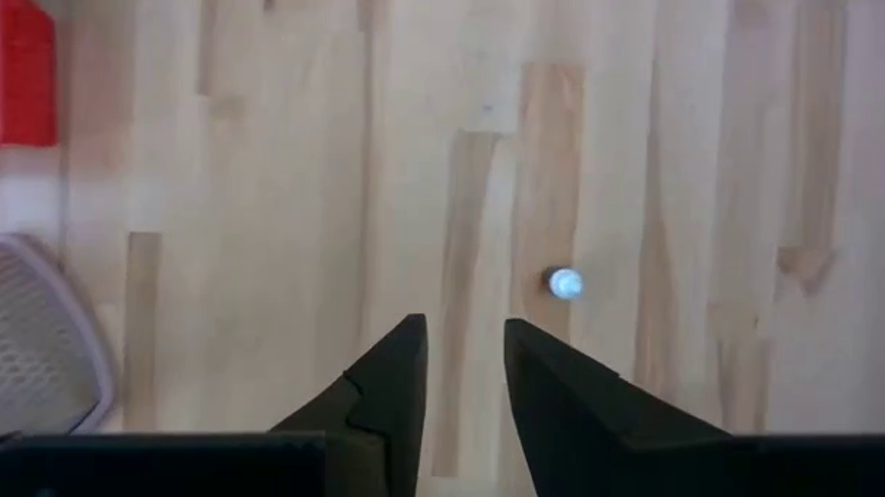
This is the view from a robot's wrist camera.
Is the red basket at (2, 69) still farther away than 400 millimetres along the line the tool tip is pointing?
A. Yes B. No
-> B. No
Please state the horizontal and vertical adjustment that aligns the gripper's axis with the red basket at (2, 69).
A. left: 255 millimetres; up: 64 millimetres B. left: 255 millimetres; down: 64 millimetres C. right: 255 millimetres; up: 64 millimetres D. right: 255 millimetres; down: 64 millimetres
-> A. left: 255 millimetres; up: 64 millimetres
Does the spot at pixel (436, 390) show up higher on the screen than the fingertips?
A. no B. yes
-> A. no
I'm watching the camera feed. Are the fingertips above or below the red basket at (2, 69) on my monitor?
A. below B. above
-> A. below
